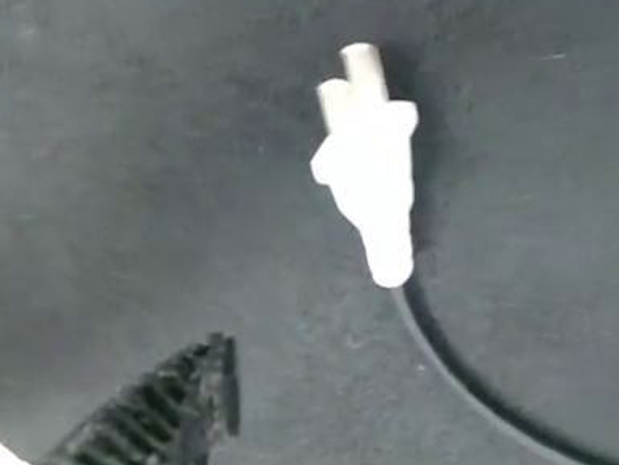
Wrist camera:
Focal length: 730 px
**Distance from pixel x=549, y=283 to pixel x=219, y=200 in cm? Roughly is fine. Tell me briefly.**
It comes to 8 centimeters.

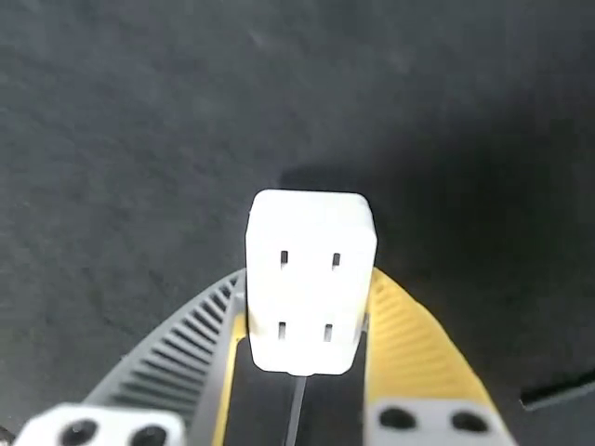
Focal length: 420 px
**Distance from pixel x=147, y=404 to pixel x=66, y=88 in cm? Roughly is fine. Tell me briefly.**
It comes to 8 centimeters.

